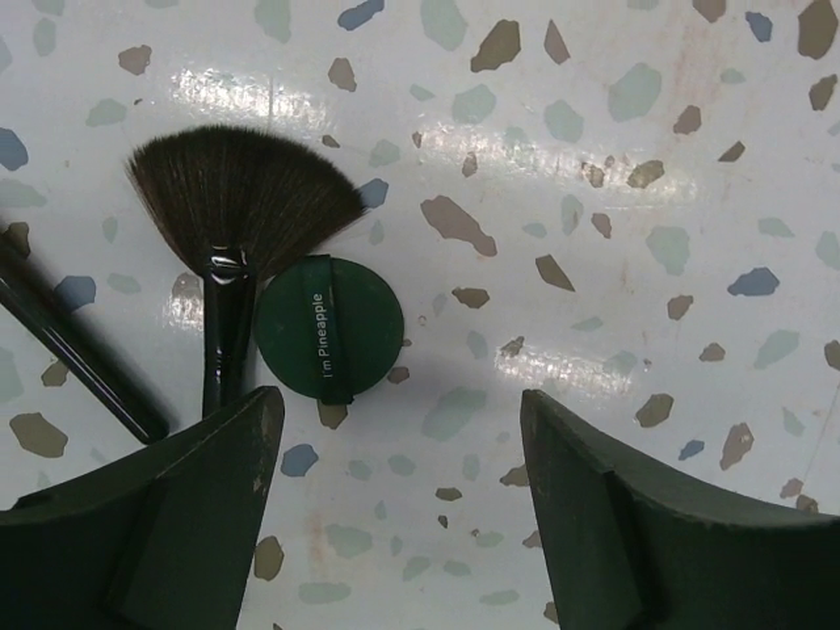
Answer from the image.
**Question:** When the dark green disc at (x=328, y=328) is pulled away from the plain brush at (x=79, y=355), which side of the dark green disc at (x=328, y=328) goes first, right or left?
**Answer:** right

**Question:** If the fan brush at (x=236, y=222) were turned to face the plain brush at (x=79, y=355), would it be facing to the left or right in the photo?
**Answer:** left

